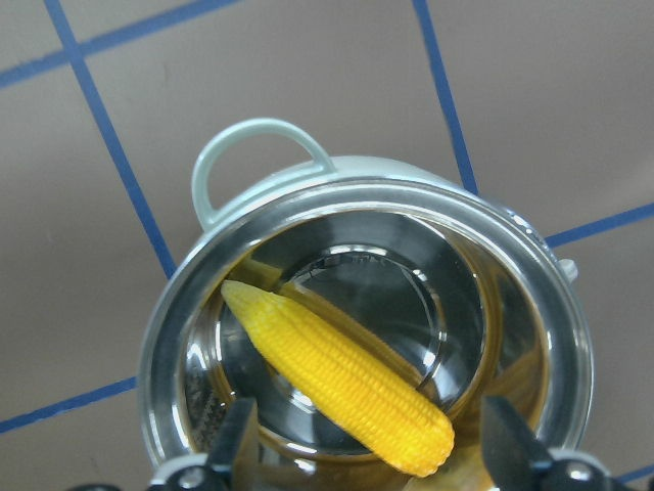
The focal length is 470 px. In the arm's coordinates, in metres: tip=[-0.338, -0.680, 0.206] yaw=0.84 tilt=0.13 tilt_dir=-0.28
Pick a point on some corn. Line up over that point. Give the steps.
Corn: pixel (348, 384)
Spot straight below the gripper: (333, 275)
Error right in the image ≈ 0.006 m
Error up in the image ≈ -0.053 m
Image right, in the arm's axes = (cos(yaw), sin(yaw)) = (cos(0.84), sin(0.84)) = (0.667, 0.745)
Image up, in the arm's axes = (-sin(yaw), cos(yaw)) = (-0.745, 0.667)
Move = error right × image right + error up × image up = 0.006 × (0.667, 0.745) + (-0.053) × (-0.745, 0.667) = (0.043, -0.031) m
Target = tip + move = (-0.338, -0.680) + (0.043, -0.031) = (-0.295, -0.711) m
Distance to move = √(0.043² + (-0.031)²) = 0.053 m
Lined up before moving (within 0.02 m)? 0.053 ≥ 0.02, so no
